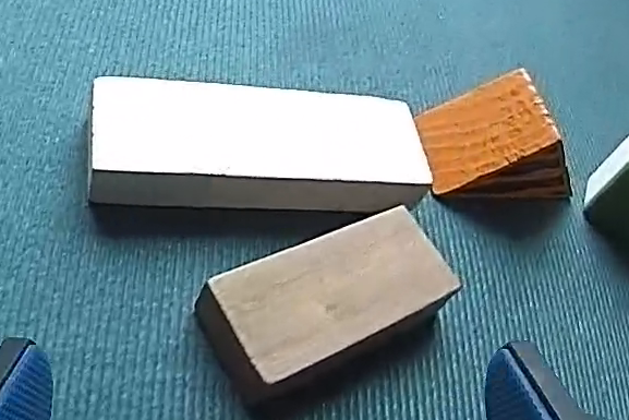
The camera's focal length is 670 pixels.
[request] If you cut the photo vertically between the brown block at <490, 141> and the wooden block at <283, 319>, would the wooden block at <283, 319> be on the right-hand piece?
[reply] No
[request] Drawing a vertical line through the wooden block at <283, 319>, how many of the brown block at <490, 141> and the wooden block at <283, 319> lie strictly to its left in the picture: none or one?
[reply] None
